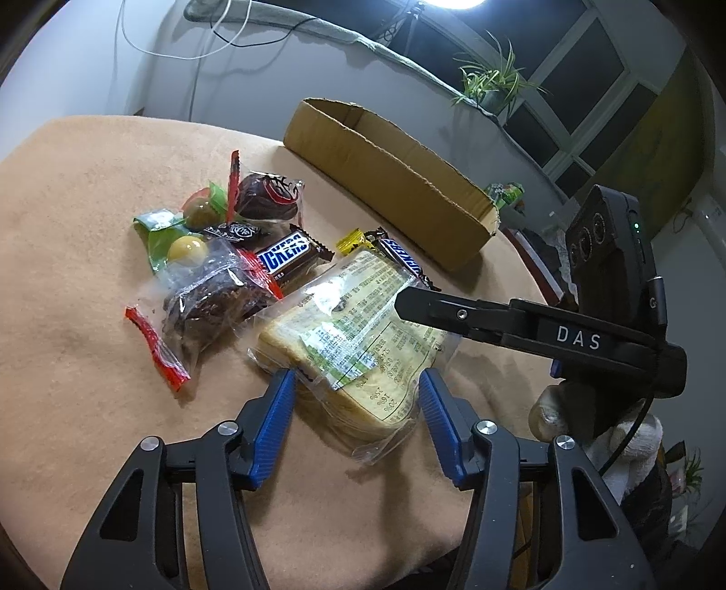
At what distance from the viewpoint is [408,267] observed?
0.222 meters

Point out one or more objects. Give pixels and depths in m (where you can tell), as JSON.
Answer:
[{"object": "potted plant", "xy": [494, 81], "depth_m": 0.519}, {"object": "tan tablecloth", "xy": [81, 317]}]

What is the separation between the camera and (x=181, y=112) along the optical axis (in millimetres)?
479

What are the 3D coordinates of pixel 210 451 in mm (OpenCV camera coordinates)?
(-41, 41, 61)

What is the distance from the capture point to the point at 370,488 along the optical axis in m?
0.121

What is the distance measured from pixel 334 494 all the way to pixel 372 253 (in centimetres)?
15.0

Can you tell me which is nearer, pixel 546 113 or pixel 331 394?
pixel 331 394

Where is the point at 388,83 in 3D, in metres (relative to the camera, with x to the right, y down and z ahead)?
(0.076, -0.553, 0.545)

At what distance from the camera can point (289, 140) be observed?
27.7cm

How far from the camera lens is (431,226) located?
0.258 metres

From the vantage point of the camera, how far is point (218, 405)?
0.368ft

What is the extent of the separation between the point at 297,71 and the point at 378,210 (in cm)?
52.1

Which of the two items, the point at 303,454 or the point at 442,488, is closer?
the point at 303,454

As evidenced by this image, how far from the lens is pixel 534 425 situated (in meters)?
0.133

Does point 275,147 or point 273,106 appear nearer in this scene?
point 275,147

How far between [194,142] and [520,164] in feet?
3.303

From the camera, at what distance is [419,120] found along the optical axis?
0.644 m

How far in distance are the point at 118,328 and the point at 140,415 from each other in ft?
0.154
